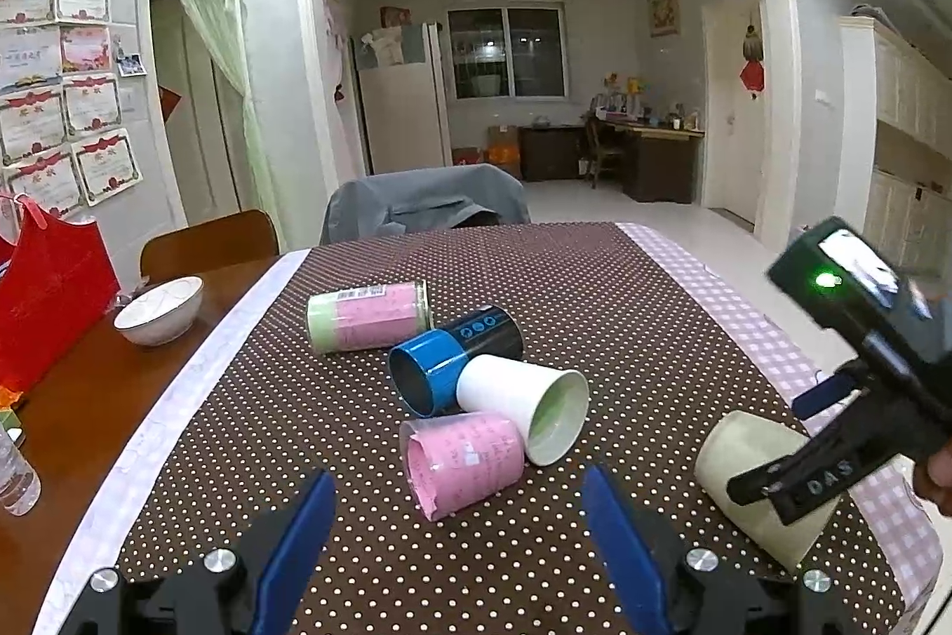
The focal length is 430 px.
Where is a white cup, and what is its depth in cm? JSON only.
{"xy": [525, 405], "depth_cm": 28.9}
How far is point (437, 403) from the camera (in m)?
0.342
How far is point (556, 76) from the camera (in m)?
4.042
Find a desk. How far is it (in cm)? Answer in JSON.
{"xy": [637, 156], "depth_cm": 329.2}
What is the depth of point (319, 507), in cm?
10.8
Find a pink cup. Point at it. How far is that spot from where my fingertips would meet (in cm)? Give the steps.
Where the fingertips would meet: at (455, 476), depth: about 13.1 cm
Pink cup: at (465, 465), depth: about 26.0 cm
Forward = object depth - fingertip depth = 26.0 - 13.1 = 12.9 cm
Right of the fingertips: about 0.6 cm
Down from the fingertips: about 2.7 cm
Distance = sqrt(forward^2 + right^2 + down^2) = sqrt(12.9^2 + 0.6^2 + 2.7^2) = 13.2 cm
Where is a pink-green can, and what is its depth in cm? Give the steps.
Pixel: (367, 318)
Edges: (307, 324), (429, 311)
Apparent span = sqrt((429 - 307)^2 + (324 - 311)^2) = 123 px
Physical span: about 13.0 cm
Distance from the camera = focal length * physical span / apparent span = 430 * 13.0 / 123 = 45.4 cm
